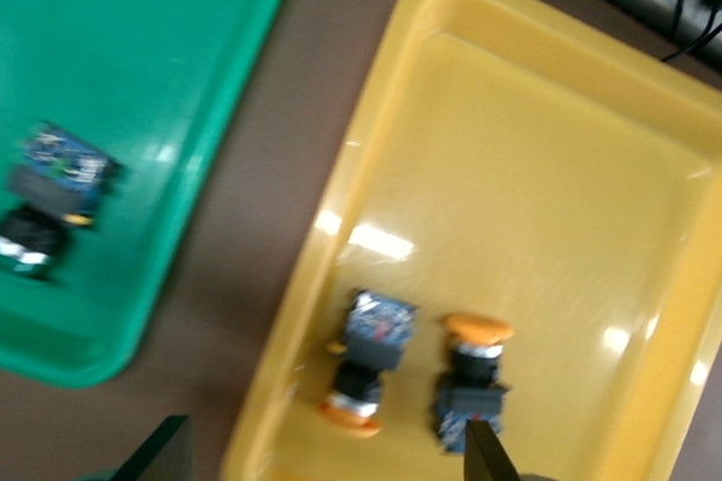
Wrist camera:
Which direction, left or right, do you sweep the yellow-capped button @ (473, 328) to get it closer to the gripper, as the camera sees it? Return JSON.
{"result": "left"}

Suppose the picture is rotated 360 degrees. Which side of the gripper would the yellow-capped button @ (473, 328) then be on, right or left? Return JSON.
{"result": "right"}

